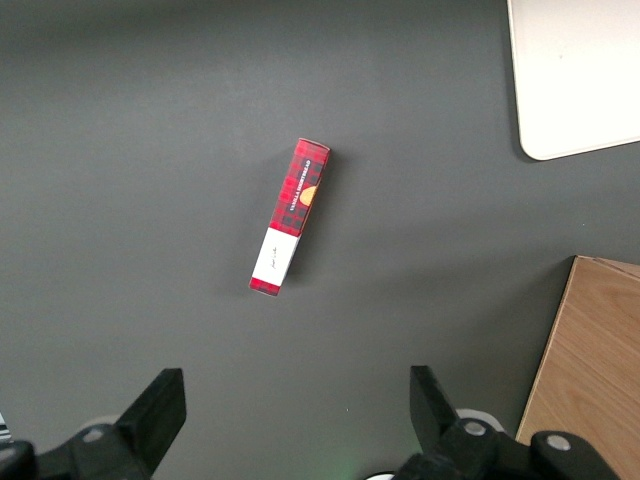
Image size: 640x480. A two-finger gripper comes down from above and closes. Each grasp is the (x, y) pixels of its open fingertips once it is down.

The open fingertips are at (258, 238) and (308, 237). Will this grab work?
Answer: Yes

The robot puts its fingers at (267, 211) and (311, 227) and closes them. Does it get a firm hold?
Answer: Yes

